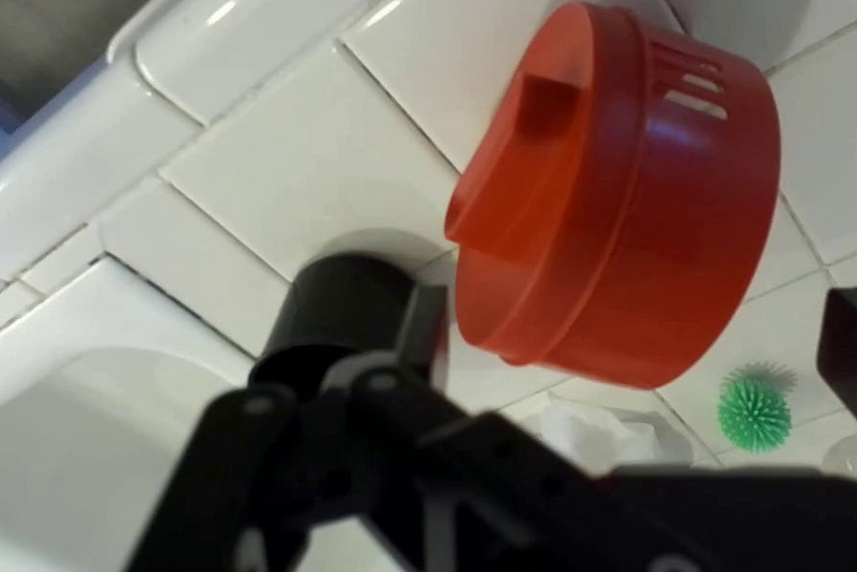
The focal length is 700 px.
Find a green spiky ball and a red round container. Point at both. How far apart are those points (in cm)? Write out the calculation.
Green spiky ball: pixel (755, 413), depth ≈ 37.4 cm
Red round container: pixel (658, 208), depth ≈ 18.3 cm
Gap in the image plane ≈ 14.0 cm
Depth gap = 37.4 − 18.3 = 19.1 cm
Straight-line distance = √(gap in the image plane² + depth gap²) = √(14.0² + 19.1²) = 23.7 cm
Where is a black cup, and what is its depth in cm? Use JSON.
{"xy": [342, 305], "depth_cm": 31.6}
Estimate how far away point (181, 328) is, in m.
0.38
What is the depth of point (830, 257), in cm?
33.7
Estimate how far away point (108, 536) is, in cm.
65.9
